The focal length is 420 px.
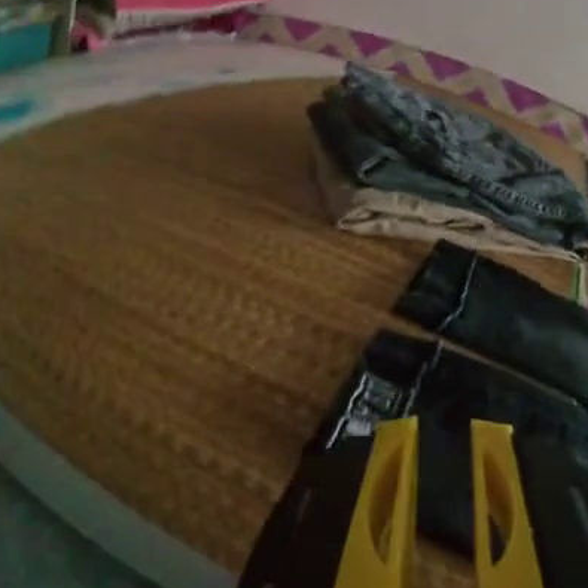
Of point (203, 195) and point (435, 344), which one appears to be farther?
point (203, 195)

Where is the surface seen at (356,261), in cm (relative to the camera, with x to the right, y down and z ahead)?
(7.0, -3.8, 49.8)

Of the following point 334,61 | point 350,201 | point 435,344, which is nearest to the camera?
point 435,344

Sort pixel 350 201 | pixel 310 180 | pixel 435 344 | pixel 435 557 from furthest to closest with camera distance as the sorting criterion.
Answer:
1. pixel 310 180
2. pixel 350 201
3. pixel 435 344
4. pixel 435 557

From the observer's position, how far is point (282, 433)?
0.29 metres

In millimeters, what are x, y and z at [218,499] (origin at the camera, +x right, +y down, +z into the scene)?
(-54, 123, 251)

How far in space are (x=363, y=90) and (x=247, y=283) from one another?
0.28m

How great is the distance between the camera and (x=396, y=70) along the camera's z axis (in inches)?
82.58

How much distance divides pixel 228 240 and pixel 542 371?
37.2 cm

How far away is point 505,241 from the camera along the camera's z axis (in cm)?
58.2

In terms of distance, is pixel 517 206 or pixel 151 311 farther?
pixel 517 206

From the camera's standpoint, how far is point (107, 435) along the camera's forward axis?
293mm

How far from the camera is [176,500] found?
0.853ft

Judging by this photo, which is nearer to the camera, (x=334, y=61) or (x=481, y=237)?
(x=481, y=237)

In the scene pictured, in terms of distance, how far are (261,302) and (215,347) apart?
74mm

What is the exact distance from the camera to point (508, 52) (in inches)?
70.65

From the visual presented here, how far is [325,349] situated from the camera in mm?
367

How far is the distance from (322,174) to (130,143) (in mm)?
386

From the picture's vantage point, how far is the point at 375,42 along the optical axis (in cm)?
208.2

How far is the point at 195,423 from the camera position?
0.29 meters

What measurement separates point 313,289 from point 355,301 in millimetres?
44

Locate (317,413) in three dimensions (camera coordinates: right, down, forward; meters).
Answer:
(0.016, 0.086, 0.307)

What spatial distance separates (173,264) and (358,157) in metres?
0.27
